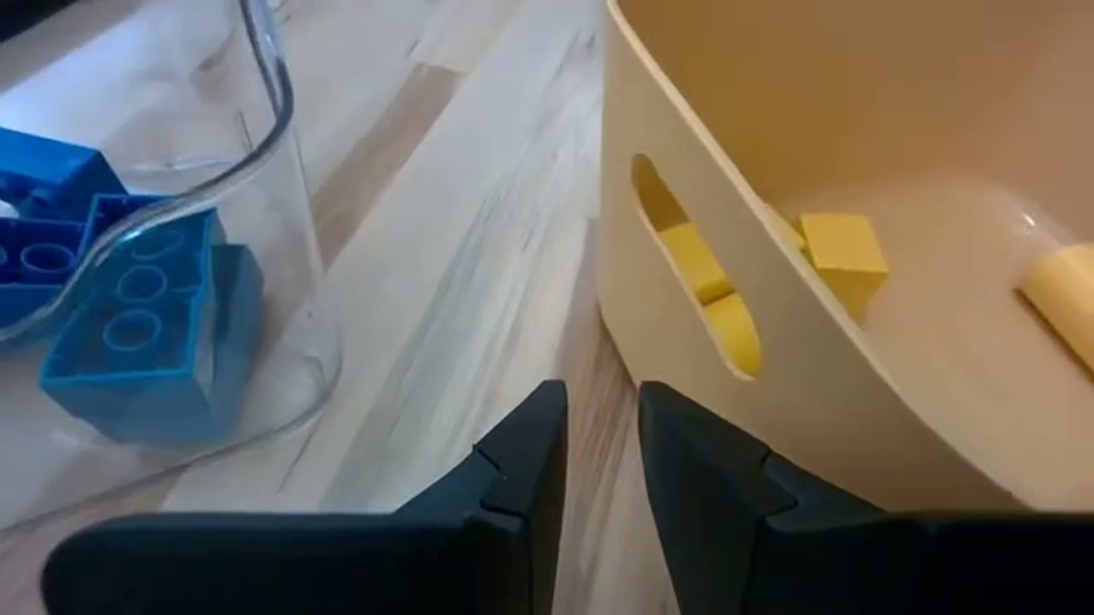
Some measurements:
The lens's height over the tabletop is 166 millimetres.
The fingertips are 67 millimetres off the tabletop.
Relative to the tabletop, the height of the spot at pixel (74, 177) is 23 millimetres.
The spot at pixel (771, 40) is 78 millimetres above the tabletop.
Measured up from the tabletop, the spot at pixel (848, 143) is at 35 millimetres.
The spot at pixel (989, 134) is 36 millimetres above the tabletop.
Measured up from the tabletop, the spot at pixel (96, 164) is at 21 millimetres.
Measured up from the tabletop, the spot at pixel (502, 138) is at 0 millimetres.
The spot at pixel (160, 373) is 29 millimetres above the tabletop.
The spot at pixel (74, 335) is 33 millimetres above the tabletop.
